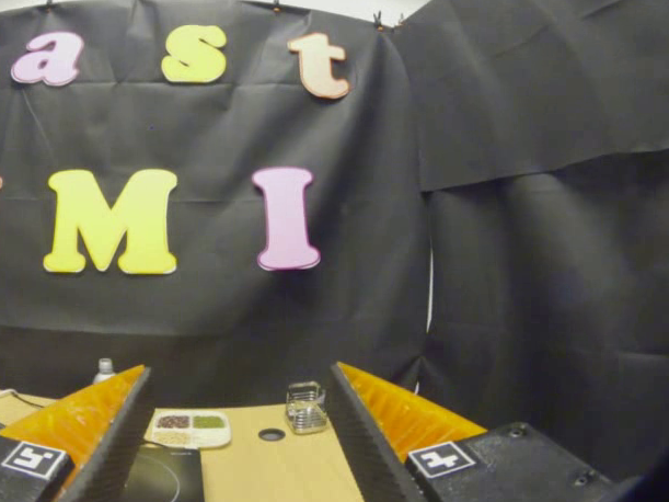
### I'd like the distance from the camera to the spot at 33,305.
Approx. 64 cm

### Tell me how far into the scene the spot at 93,398 sits, measured from the camera.
Approx. 10 cm

### Could you estimate how far the spot at 91,472 is from the camera?
Approx. 6 cm

### From where this photo was taken, how far away is the spot at 252,183?
Approx. 91 cm

### How far does the spot at 252,183 sit from the spot at 85,338?
Approx. 65 cm

### distance camera the spot at 85,338
Approx. 70 cm

### depth of the spot at 199,244
Approx. 85 cm

